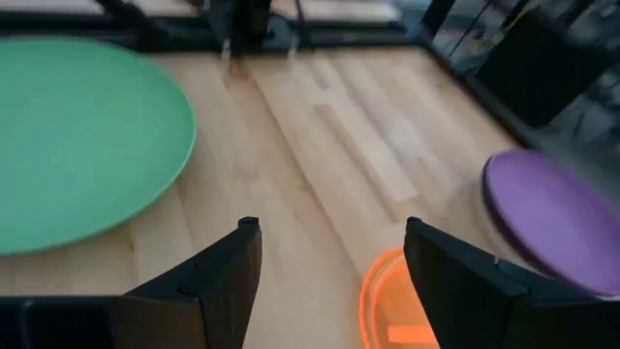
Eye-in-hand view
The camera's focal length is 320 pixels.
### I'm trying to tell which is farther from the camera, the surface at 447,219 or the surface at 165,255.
surface at 447,219

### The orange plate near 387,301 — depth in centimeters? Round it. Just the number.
30

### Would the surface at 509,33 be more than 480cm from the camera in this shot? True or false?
false

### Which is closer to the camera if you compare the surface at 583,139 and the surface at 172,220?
surface at 172,220

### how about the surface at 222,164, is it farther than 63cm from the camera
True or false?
false

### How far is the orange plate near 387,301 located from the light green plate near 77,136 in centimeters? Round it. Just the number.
35

